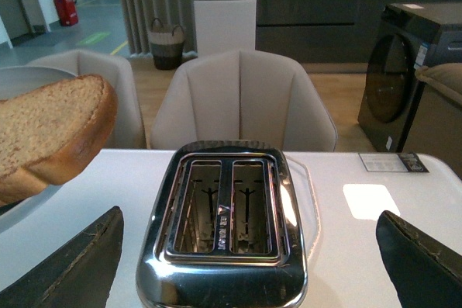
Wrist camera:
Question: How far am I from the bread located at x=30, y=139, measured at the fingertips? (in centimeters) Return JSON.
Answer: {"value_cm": 16.5}

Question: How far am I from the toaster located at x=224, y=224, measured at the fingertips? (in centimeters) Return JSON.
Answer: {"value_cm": 21.4}

